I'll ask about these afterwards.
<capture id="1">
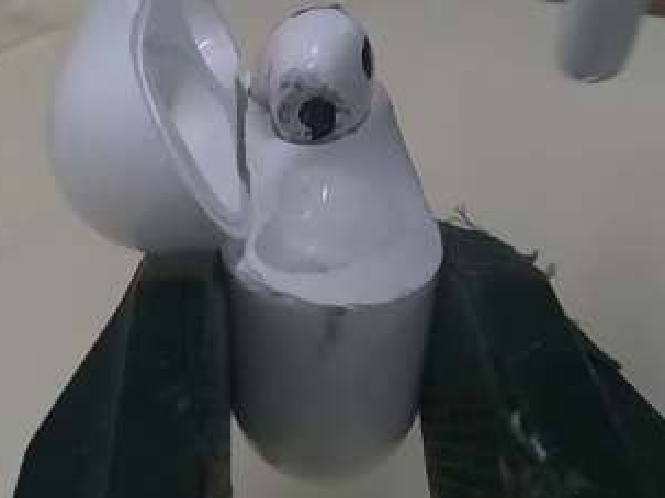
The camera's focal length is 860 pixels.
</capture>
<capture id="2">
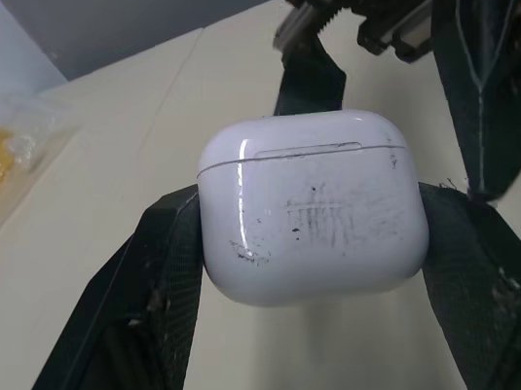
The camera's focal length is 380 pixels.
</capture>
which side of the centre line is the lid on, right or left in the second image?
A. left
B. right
B. right
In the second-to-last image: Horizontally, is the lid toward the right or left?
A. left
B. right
A. left
